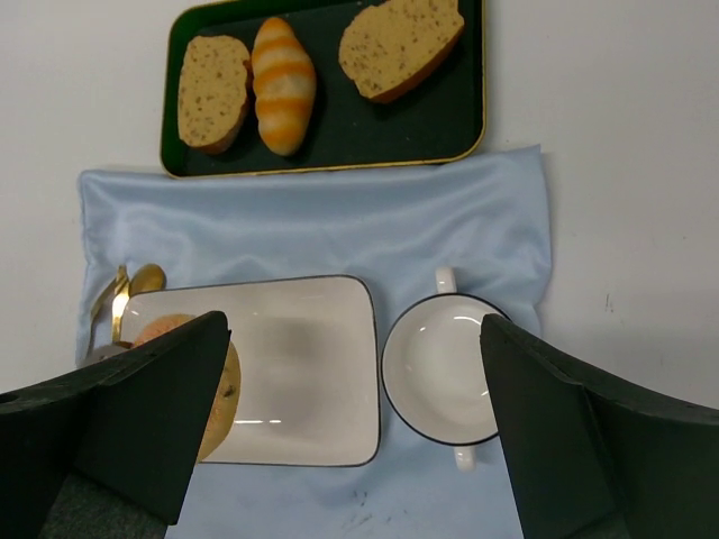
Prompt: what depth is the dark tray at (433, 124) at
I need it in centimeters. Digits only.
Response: 38.3

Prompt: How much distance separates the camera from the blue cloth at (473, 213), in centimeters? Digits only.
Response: 35.2

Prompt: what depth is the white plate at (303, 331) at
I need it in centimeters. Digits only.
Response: 37.9

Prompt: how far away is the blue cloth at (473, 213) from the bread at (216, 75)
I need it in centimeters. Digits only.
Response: 27.7

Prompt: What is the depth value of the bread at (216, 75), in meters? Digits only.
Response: 0.419

